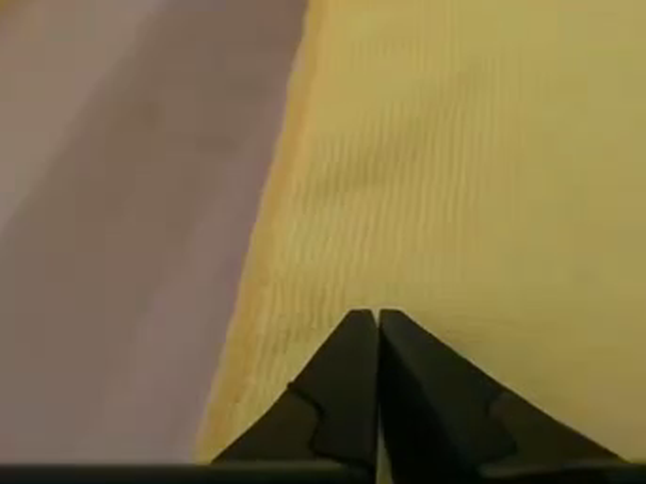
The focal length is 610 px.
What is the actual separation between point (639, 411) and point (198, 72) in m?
0.13

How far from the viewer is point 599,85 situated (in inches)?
5.38

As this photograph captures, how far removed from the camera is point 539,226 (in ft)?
0.41

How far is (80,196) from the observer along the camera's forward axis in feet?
0.49

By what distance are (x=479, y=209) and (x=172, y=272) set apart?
6.8 centimetres

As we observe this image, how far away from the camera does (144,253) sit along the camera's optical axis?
0.458 feet

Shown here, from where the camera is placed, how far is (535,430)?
0.07m

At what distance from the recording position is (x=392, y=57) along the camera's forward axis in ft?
0.49

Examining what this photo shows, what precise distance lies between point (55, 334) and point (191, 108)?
6.6 cm

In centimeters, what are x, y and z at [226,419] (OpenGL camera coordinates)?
(-1.9, -3.4, -11.8)

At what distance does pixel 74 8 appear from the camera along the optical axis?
0.612ft

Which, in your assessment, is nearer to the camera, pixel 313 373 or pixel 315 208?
pixel 313 373

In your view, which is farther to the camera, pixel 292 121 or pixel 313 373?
pixel 292 121

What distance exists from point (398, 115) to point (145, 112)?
68 mm

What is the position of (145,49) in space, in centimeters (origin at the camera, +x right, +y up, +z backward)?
(-5.0, 5.5, -17.3)

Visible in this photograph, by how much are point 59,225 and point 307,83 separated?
0.07 m

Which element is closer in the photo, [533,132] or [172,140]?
[533,132]

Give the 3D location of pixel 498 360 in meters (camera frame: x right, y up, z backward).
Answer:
(0.033, -0.022, -0.114)

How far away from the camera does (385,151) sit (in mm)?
136

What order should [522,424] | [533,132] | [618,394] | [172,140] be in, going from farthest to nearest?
1. [172,140]
2. [533,132]
3. [618,394]
4. [522,424]

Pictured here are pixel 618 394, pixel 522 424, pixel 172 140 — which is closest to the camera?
pixel 522 424

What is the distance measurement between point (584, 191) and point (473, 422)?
77 mm

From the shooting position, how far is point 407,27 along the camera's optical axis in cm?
15.3
